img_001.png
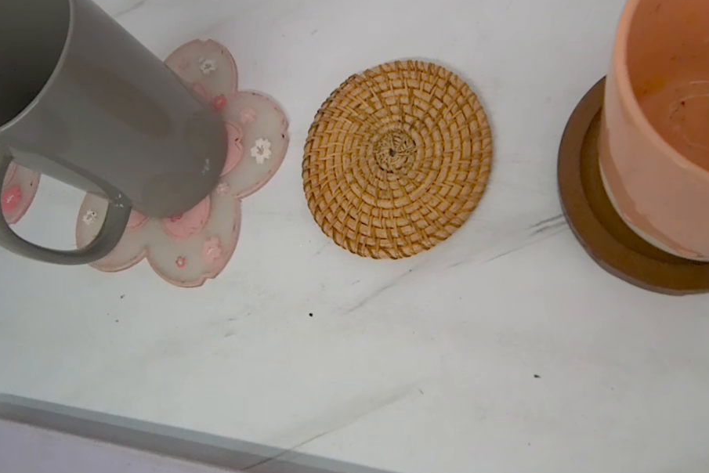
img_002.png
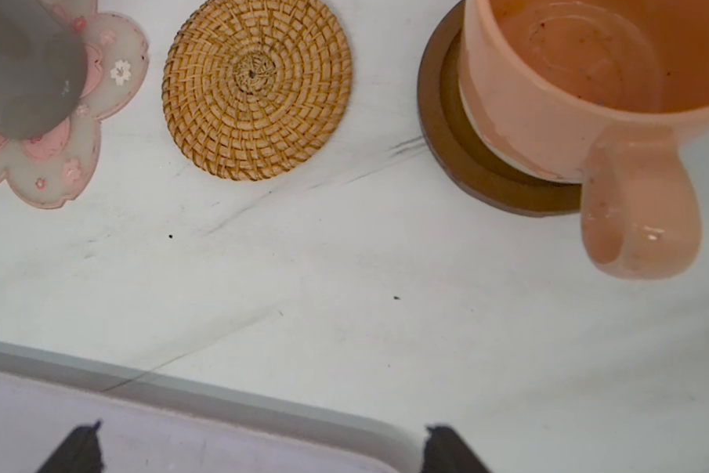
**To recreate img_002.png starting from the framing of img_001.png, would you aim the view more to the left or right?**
right

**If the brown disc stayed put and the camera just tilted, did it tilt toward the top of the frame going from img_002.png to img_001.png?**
yes

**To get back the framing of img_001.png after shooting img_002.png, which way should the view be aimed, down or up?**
up

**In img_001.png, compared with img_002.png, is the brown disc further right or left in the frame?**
right

